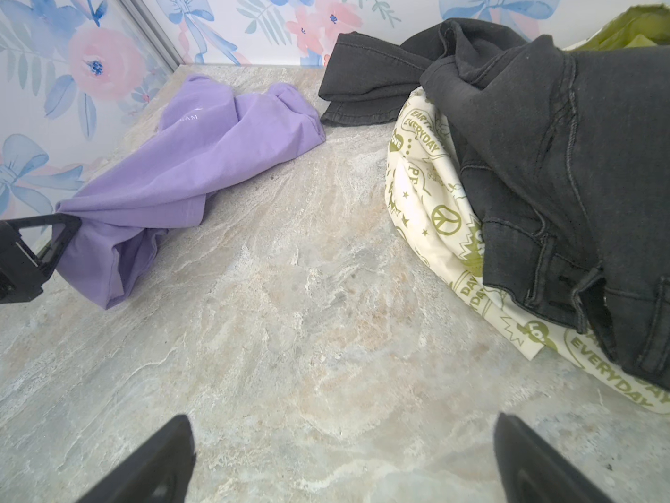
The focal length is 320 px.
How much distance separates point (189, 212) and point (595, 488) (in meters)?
0.466

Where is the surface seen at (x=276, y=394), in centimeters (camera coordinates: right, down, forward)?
(-5.8, 13.5, 32.3)

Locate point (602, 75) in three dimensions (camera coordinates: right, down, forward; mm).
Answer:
(192, -118, 221)

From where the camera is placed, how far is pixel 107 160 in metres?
0.628

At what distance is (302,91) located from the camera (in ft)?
1.766

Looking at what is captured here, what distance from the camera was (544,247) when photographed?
257 mm

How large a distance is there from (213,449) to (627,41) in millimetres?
561

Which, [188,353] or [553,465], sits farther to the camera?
[188,353]

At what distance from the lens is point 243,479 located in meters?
0.298

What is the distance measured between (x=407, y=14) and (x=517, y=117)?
0.291m

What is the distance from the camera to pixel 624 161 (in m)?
0.205

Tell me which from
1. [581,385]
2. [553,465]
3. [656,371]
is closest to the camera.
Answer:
[553,465]

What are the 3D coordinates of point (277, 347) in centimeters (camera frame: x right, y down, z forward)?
(-6.2, 9.7, 34.6)

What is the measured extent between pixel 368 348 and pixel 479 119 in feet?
0.725

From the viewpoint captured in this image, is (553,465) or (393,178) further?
(393,178)

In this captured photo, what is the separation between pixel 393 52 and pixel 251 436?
46.5cm

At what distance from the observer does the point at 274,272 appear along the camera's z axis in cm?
39.1

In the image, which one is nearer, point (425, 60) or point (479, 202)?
point (479, 202)

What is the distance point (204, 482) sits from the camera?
0.308 metres

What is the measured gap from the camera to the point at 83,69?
631 millimetres

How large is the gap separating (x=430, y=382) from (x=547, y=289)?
0.125m

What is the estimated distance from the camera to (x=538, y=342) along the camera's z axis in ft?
0.842

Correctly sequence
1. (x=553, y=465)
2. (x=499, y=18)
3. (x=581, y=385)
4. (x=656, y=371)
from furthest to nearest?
1. (x=499, y=18)
2. (x=581, y=385)
3. (x=656, y=371)
4. (x=553, y=465)
